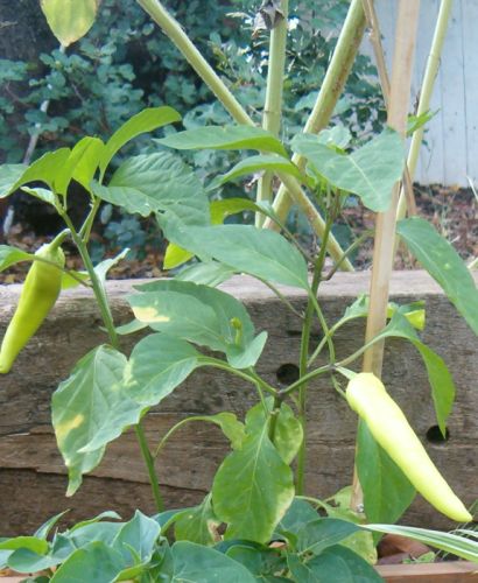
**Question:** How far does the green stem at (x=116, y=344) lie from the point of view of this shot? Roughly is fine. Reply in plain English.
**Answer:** The camera depth at the green stem at (x=116, y=344) is 112 cm.

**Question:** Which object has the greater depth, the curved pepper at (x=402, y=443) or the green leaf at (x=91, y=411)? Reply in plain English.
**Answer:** Comparing how far the curved pepper at (x=402, y=443) and the green leaf at (x=91, y=411) are from the camera, the farther is the green leaf.

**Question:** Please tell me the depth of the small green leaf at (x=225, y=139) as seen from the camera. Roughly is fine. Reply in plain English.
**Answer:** The small green leaf at (x=225, y=139) lies at roughly 100 cm from the camera.

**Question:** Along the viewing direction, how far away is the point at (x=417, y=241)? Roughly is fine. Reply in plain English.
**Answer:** In camera coordinates, the point at (x=417, y=241) has a depth of 102 cm.

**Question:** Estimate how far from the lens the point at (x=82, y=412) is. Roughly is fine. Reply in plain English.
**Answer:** The camera sees the point at (x=82, y=412) at a depth of 106 cm.

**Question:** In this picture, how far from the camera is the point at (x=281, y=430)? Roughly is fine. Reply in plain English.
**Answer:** The point at (x=281, y=430) is at a depth of 108 cm.

